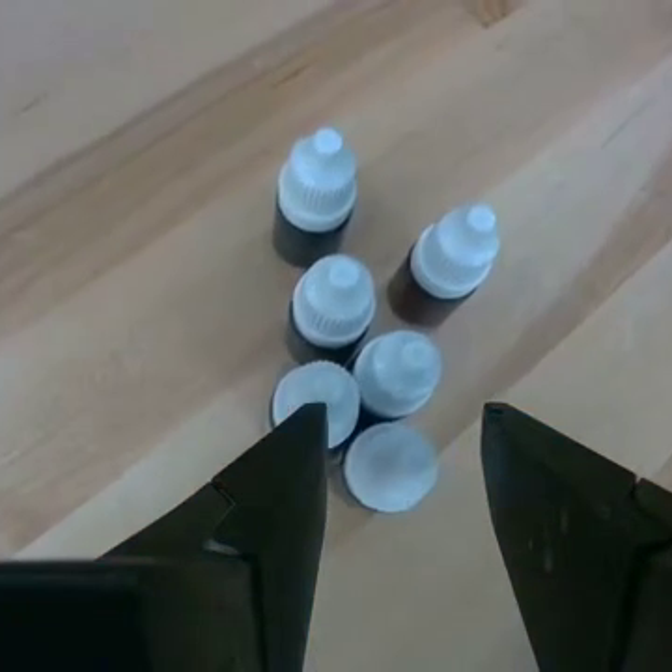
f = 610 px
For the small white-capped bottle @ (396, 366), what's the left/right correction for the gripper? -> Maybe 0.3 cm left.
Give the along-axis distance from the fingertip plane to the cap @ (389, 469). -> About 0.6 cm along the axis.
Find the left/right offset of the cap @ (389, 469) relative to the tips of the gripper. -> 0.5 cm left, more or less.
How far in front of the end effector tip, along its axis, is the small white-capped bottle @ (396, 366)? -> 1.1 cm ahead.
